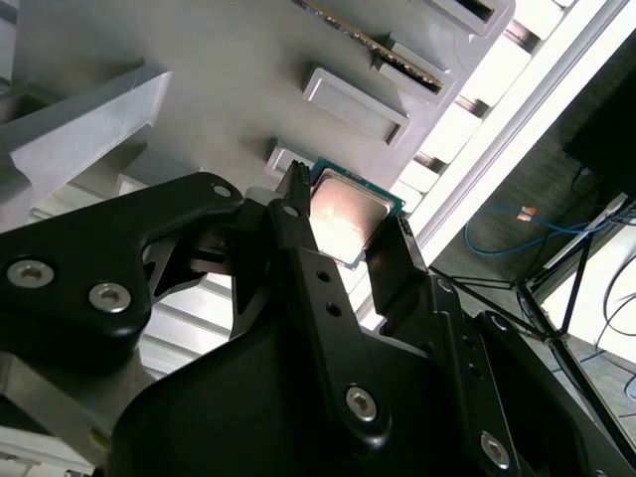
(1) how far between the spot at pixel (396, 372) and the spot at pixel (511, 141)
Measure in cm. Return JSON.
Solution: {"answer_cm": 20.2}
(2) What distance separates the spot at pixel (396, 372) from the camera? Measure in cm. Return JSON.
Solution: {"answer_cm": 8.1}
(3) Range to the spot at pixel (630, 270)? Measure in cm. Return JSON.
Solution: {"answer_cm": 116.5}
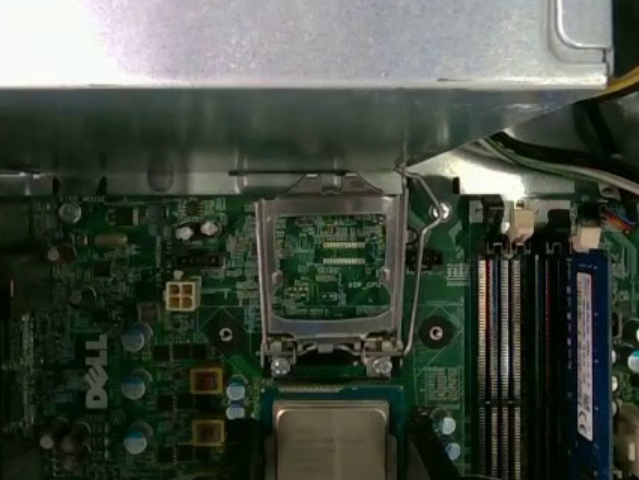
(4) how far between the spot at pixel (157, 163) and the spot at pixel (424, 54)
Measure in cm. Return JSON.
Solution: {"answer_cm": 12.8}
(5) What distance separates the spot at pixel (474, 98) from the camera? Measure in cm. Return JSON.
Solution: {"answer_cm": 8.0}
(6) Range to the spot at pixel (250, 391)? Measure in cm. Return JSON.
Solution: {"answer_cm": 21.4}
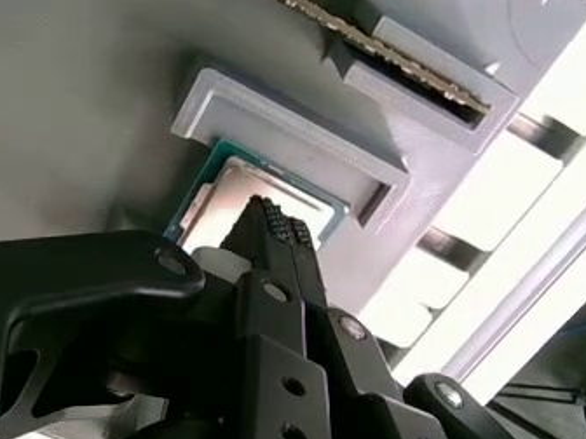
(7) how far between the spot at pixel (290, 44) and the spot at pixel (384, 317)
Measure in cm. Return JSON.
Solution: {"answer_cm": 9.0}
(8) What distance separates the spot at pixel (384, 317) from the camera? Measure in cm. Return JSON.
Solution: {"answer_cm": 21.5}
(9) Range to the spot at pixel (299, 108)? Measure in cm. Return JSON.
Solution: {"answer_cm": 17.0}
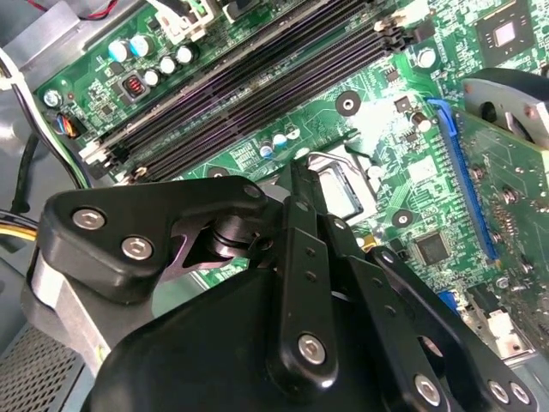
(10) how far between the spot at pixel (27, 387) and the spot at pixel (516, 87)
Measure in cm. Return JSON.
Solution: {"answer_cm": 21.7}
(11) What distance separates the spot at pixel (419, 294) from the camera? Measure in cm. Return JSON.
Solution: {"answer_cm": 10.5}
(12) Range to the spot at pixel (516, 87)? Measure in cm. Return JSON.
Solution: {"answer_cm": 10.7}
